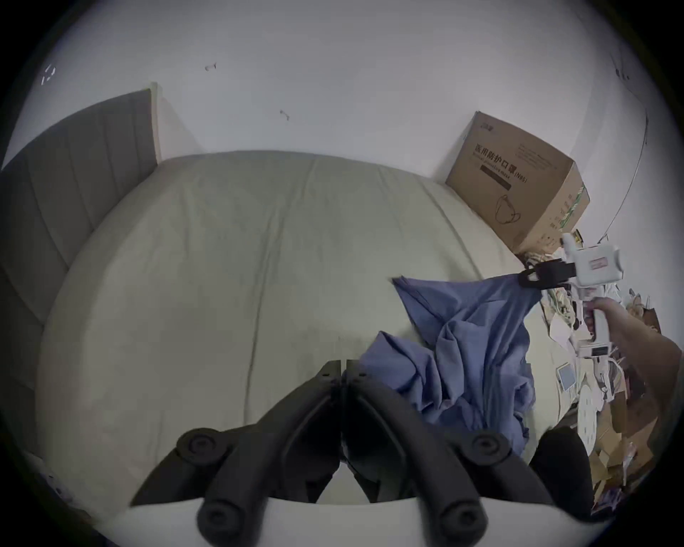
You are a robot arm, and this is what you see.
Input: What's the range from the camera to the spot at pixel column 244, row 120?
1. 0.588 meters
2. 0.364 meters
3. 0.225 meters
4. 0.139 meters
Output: 1
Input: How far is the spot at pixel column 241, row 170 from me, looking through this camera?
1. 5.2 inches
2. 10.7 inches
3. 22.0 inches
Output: 3
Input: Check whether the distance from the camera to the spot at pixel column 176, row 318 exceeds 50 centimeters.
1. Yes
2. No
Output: 2
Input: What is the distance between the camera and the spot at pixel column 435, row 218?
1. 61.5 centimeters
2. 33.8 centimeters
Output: 1
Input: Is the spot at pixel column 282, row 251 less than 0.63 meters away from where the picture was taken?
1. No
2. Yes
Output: 2
